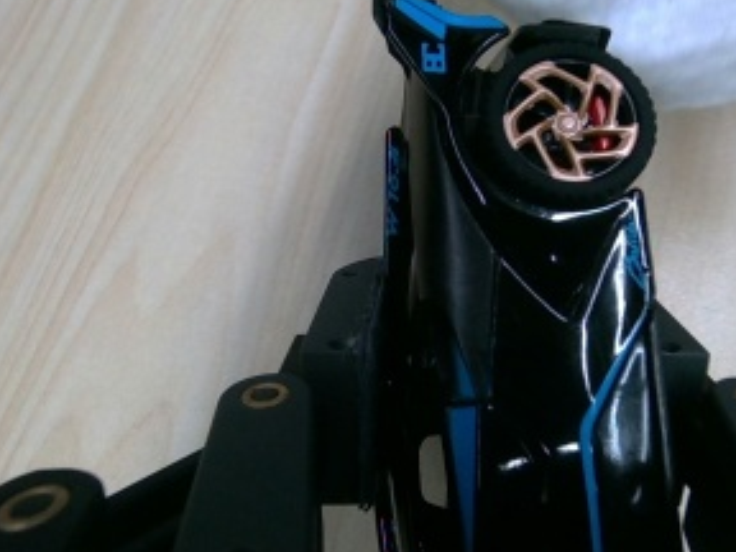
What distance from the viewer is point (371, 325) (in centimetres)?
8.1

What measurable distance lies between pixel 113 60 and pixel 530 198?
0.14 meters

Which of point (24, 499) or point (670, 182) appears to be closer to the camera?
point (24, 499)

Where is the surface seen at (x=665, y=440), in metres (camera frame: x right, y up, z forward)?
(0.035, -0.019, 0.062)

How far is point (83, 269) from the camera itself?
14.6 cm

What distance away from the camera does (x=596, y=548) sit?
0.203 feet

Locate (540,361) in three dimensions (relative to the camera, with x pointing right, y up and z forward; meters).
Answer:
(0.020, -0.010, 0.063)

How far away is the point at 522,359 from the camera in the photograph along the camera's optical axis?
0.06 meters

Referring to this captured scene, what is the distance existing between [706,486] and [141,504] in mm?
67

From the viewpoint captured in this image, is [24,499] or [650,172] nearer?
[24,499]

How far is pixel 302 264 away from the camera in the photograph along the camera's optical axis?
13.6 centimetres

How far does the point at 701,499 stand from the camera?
0.07 meters

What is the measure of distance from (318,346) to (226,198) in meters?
0.08

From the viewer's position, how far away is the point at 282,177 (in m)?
0.14

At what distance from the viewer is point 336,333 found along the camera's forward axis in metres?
0.08

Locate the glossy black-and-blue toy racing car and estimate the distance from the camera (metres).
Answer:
[527,305], 0.063 metres

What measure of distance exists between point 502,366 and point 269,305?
0.267 ft

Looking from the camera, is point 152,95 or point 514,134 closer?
point 514,134
